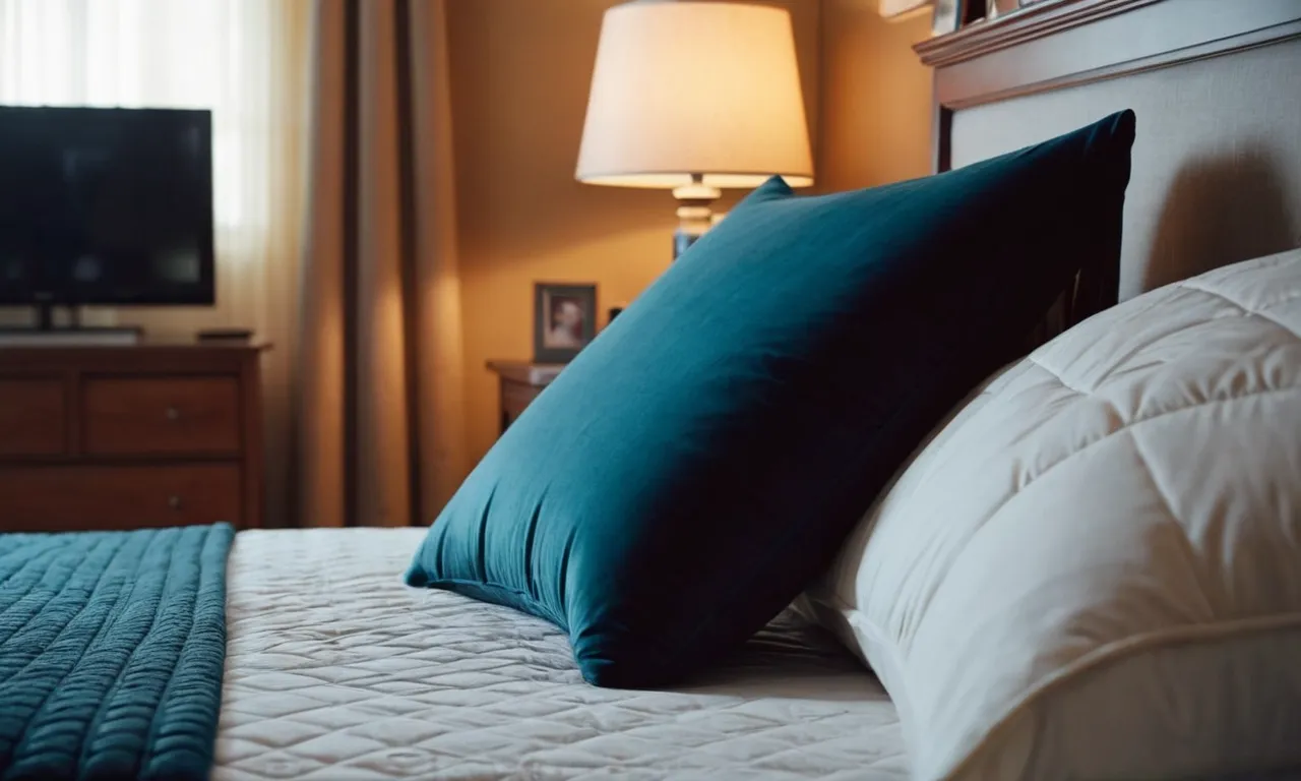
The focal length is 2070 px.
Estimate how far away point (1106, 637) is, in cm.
125.3
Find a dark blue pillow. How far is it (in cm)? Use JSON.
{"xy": [766, 403], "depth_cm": 142.3}
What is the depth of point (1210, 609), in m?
1.254
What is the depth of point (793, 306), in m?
1.456
